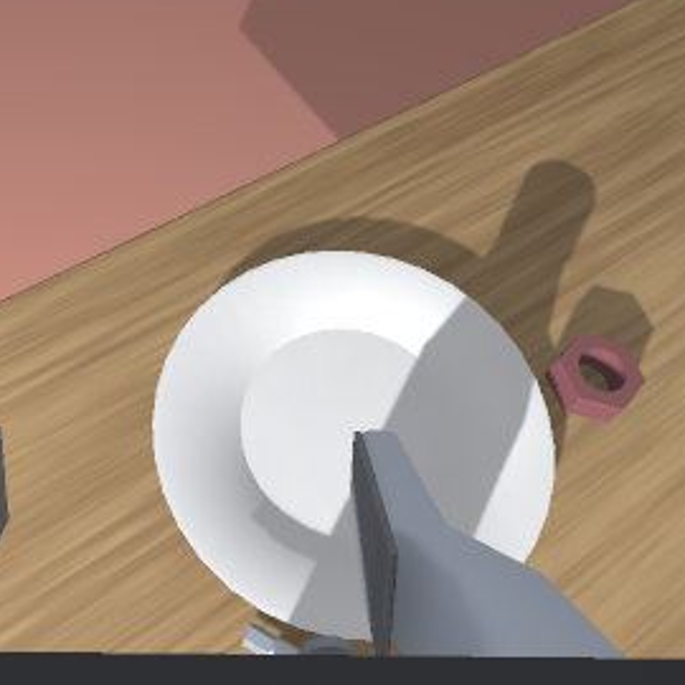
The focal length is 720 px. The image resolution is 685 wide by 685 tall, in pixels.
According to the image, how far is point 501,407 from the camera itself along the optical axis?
31.9 cm

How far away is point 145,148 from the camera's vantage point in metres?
1.162

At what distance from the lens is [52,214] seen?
3.537 ft

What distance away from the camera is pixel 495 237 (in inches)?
14.73

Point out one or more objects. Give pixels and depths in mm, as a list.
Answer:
- plate (300, 402): 314 mm
- nut (607, 366): 341 mm

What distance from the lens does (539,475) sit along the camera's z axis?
1.004ft

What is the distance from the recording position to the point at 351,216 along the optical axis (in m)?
0.367

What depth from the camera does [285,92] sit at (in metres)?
1.264

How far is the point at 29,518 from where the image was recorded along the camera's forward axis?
278mm

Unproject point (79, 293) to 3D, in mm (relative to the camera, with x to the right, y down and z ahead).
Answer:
(-123, -23, 324)
